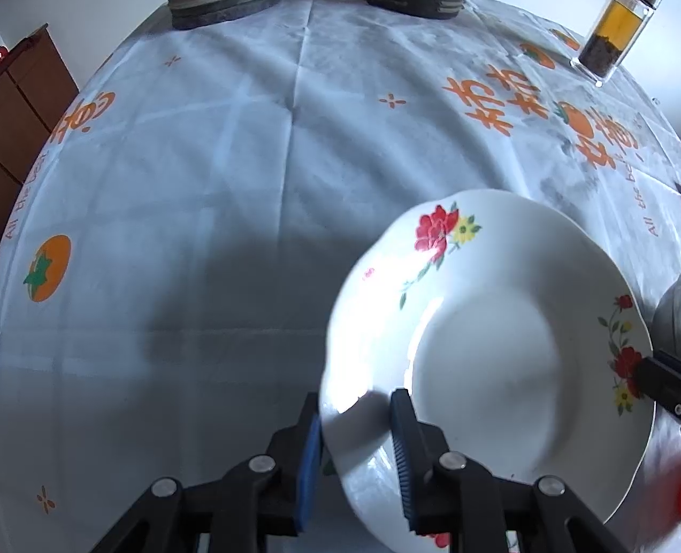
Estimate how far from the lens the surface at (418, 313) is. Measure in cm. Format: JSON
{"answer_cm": 14.4}
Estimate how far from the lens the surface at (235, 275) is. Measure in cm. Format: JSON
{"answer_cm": 17.4}
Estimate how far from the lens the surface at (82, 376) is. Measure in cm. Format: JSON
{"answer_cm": 14.6}
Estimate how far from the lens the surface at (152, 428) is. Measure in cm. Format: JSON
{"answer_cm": 13.9}
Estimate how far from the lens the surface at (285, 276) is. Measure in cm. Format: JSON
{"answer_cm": 17.4}
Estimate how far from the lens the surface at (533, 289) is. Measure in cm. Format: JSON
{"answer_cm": 15.6}
